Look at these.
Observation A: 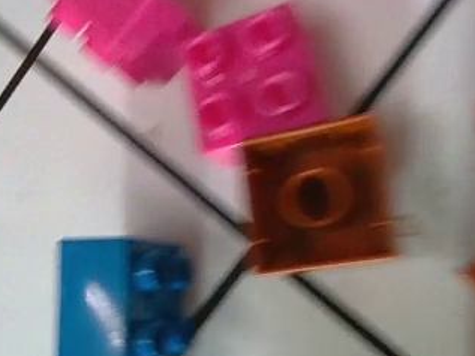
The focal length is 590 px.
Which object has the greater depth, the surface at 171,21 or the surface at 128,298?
the surface at 171,21
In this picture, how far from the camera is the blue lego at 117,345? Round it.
5 inches
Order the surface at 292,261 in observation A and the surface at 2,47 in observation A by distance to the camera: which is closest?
the surface at 292,261 in observation A
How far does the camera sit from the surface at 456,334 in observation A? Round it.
5 inches
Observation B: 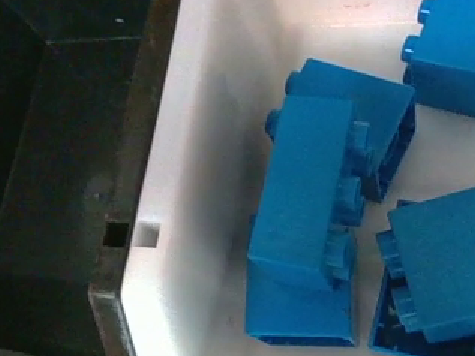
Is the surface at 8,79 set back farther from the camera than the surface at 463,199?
yep
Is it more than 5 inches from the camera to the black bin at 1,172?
yep
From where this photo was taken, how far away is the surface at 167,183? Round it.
6 inches
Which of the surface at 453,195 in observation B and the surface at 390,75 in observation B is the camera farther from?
the surface at 390,75 in observation B
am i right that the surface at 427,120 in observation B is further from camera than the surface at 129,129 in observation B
yep
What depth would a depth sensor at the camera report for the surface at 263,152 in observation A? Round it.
5 inches
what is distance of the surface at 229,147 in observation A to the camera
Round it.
6 inches
